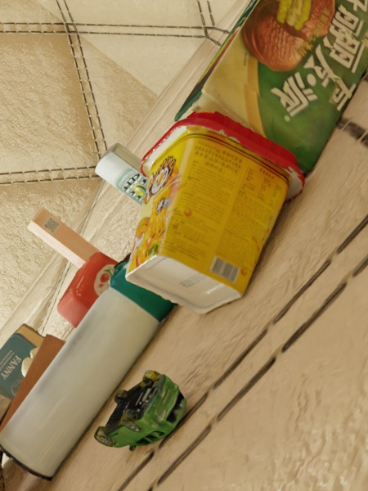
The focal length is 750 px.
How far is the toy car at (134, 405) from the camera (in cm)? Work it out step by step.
Edge pixels: (101, 444), (178, 385)
Actual size ≈ 6.9 cm
Apparent size = √((178 − 101)² + (444 − 385)²) = 97 px
Distance = focal length × actual size / apparent size = 750 × 6.9 / 97 = 53.4 cm
